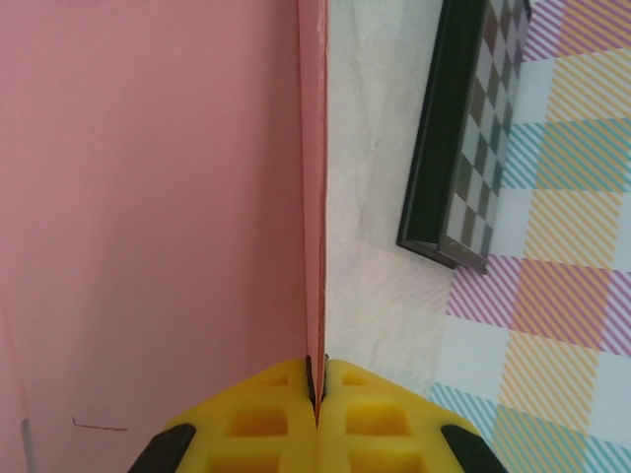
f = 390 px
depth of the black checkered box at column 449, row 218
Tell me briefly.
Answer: About 35.8 cm.
